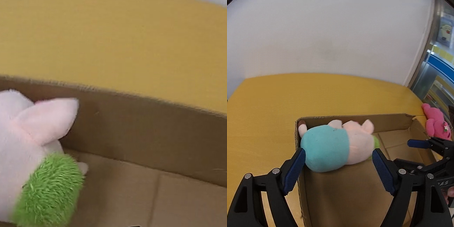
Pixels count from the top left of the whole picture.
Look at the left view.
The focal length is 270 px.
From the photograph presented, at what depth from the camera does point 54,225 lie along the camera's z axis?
17.9cm

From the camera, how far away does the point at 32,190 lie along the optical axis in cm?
17.0

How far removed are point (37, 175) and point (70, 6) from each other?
1.405 ft

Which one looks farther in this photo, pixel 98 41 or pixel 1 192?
pixel 98 41

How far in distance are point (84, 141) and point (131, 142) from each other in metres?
0.047

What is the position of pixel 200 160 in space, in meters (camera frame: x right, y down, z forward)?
(0.088, 0.042, 0.253)

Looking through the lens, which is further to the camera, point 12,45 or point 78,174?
point 12,45

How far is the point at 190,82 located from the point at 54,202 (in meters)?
0.270

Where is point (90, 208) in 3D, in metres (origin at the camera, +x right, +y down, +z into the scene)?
(-0.018, 0.084, 0.229)

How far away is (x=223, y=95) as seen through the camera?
362mm

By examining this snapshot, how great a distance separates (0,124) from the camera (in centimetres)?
17.3

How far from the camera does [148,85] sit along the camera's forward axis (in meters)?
0.356

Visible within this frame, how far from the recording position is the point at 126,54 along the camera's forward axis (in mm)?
400

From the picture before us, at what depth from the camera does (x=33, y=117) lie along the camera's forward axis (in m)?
0.182

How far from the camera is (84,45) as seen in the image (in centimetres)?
41.2

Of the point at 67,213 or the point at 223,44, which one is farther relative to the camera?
the point at 223,44

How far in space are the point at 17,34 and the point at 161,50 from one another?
243 millimetres
